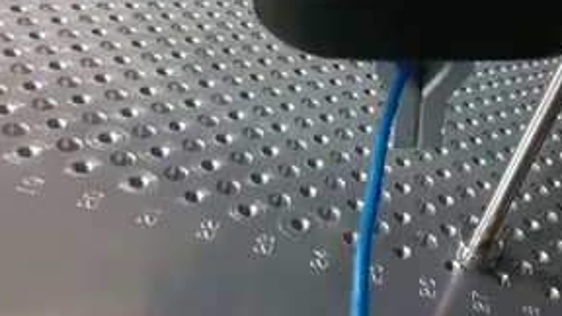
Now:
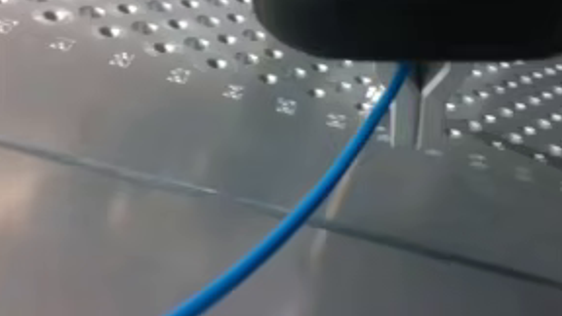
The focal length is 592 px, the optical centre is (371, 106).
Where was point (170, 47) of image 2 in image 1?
[252, 207]
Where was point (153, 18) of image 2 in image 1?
[234, 173]
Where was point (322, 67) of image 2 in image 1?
[405, 216]
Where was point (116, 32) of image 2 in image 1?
[198, 194]
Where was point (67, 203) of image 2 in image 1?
out of view
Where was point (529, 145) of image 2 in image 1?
out of view
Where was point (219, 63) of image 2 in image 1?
[301, 222]
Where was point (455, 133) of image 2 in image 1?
[552, 291]
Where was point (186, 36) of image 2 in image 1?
[267, 191]
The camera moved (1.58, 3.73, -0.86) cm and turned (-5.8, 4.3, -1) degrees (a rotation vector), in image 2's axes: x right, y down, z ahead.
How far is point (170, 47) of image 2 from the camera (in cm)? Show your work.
In image 1: (252, 207)
Lens distortion: small
Without the rotation = (252, 207) rotated by (5.8, -4.3, 1) degrees = (205, 145)
Disparity in y = 145 − 47 = 98 px
Pixels from centre = 145 − 106 = 39 px
Depth = (focal length × move down − pixels from centre × move ahead) / disparity = (592 × 3.73 − 39 × (-0.86)) / 98 = (2208.16 − (-33.54)) / 98 = 2241.7 / 98 = 22.9 cm
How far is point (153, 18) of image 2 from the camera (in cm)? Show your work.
In image 1: (234, 173)
Lens distortion: small
Without the rotation = (234, 173) rotated by (5.8, -4.3, 1) degrees = (187, 111)
Disparity in y = 111 − 18 = 93 px
Pixels from centre = 111 − 106 = 5 px
Depth = (focal length × move down − pixels from centre × move ahead) / disparity = (592 × 3.73 − 5 × (-0.86)) / 93 = (2208.16 − (-4.3)) / 93 = 2212.46 / 93 = 23.8 cm
